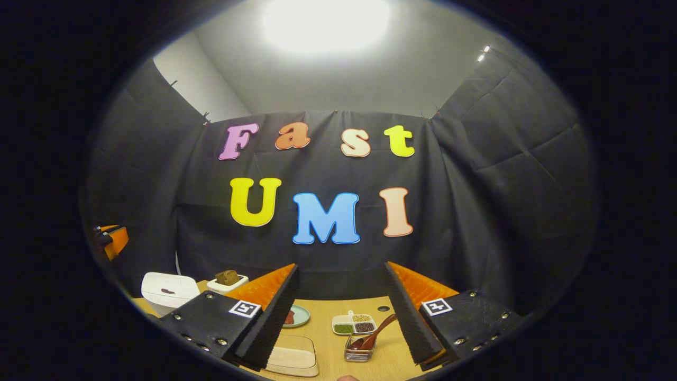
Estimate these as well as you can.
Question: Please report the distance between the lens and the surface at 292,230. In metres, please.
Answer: Around 0.907 metres.

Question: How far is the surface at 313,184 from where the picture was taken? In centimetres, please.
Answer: Around 99.6 centimetres.

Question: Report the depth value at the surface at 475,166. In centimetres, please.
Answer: Around 64.4 centimetres.

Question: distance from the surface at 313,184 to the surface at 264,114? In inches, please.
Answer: Around 34.4 inches.

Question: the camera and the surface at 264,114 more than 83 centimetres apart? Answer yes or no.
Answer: Yes.

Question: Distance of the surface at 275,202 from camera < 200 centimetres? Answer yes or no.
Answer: Yes.

